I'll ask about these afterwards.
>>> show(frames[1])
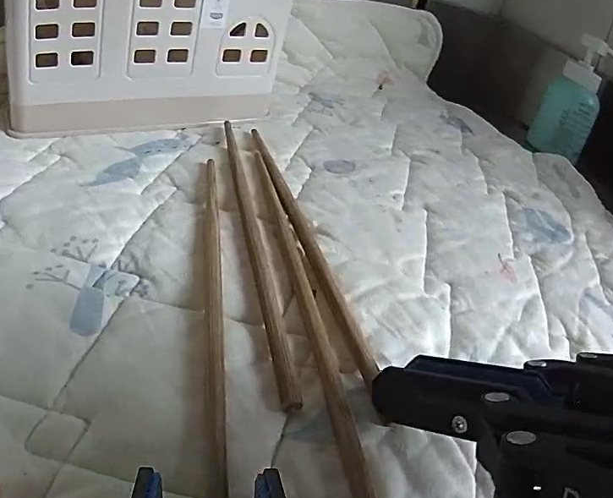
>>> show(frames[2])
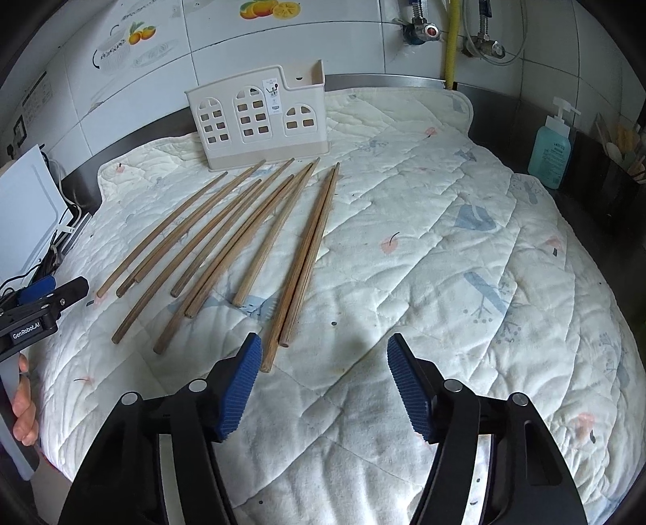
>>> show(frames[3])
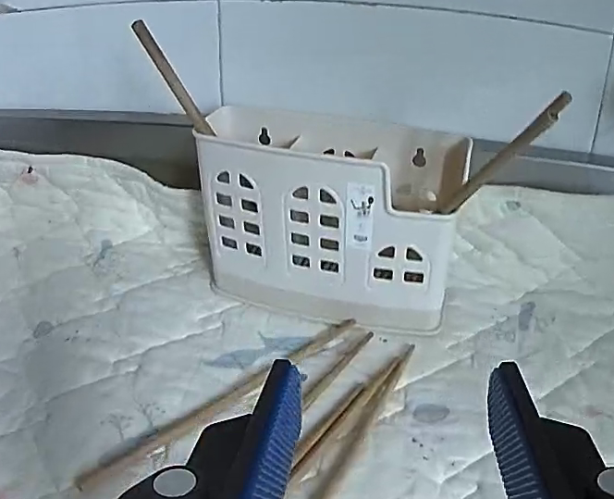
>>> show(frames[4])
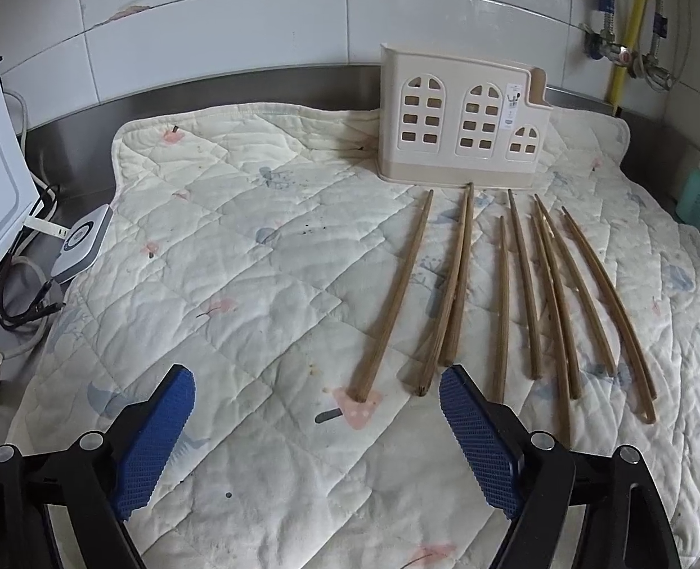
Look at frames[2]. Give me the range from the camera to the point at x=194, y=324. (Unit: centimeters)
15.8
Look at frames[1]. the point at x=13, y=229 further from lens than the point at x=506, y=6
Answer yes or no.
No
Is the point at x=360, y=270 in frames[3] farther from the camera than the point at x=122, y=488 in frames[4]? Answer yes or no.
Yes
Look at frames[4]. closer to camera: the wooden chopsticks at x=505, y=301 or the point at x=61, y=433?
point at x=61, y=433
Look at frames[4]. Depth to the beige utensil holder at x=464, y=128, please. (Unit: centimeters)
31.2
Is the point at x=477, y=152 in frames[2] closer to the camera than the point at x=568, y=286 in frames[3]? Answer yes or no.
Yes
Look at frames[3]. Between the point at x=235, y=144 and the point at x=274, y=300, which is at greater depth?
point at x=274, y=300
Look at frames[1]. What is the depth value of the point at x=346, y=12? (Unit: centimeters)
47.8
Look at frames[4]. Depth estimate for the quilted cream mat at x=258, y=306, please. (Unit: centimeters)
22.8
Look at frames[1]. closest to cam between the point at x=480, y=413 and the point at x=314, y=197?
point at x=480, y=413
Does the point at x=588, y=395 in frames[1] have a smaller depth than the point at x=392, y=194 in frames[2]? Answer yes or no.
Yes
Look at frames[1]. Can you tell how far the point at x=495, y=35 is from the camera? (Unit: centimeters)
64.5
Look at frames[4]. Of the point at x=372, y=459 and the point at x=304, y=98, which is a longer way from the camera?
point at x=304, y=98
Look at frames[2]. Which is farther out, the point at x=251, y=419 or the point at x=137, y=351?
point at x=137, y=351
